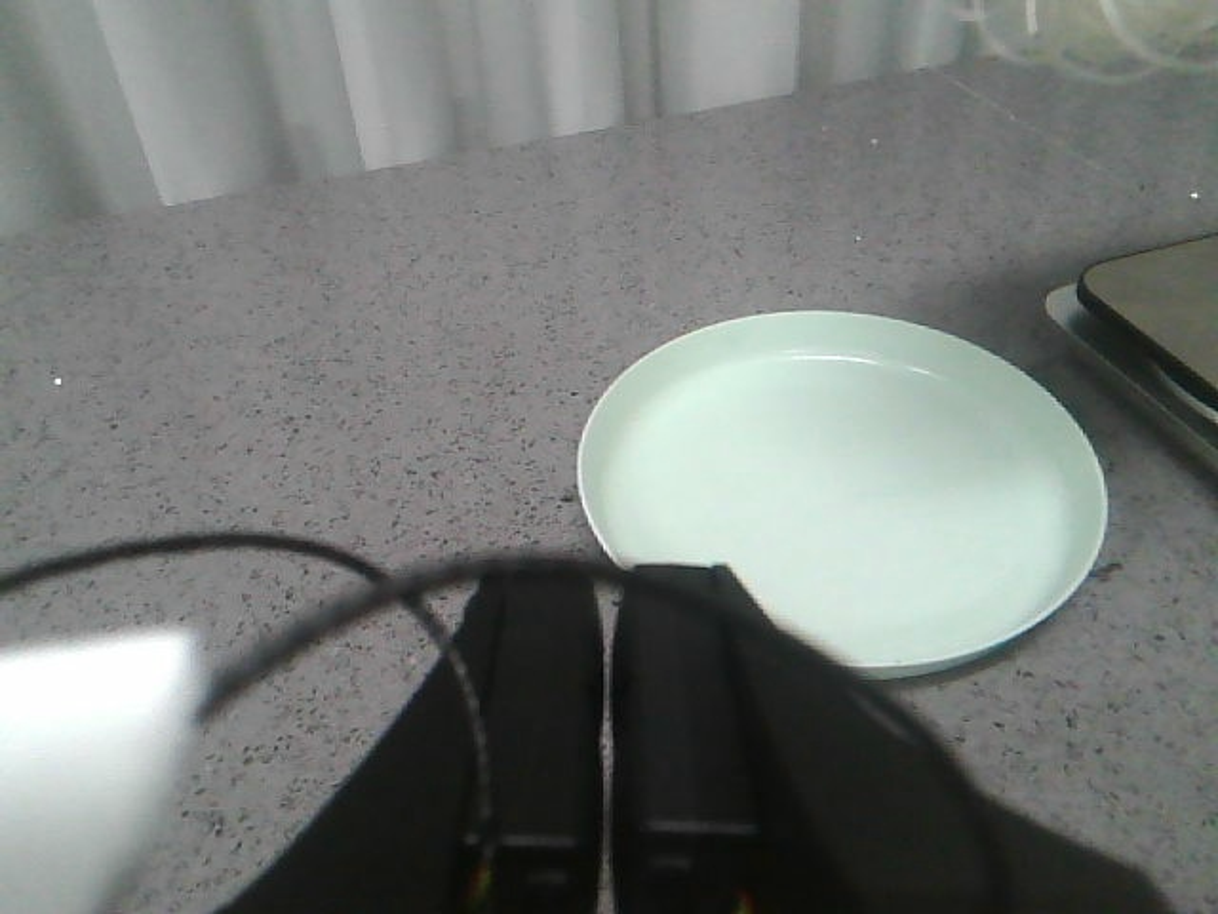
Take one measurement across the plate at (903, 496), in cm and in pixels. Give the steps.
Actual size ≈ 18.1 cm
Edge pixels: (621, 377), (1081, 580)
Size in pixels = √((1081 − 621)² + (580 − 377)²) = 503 px
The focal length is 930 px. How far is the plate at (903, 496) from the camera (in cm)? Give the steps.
Depth = focal length × actual size ÷ size in pixels = 930 × 18.1 ÷ 503 = 33.5 cm
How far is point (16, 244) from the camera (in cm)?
55.8
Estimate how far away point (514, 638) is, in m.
0.092
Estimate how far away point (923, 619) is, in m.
0.301
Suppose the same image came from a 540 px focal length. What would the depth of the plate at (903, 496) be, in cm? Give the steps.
Depth = focal length × actual size ÷ size in pixels = 540 × 18.1 ÷ 503 = 19.4 cm
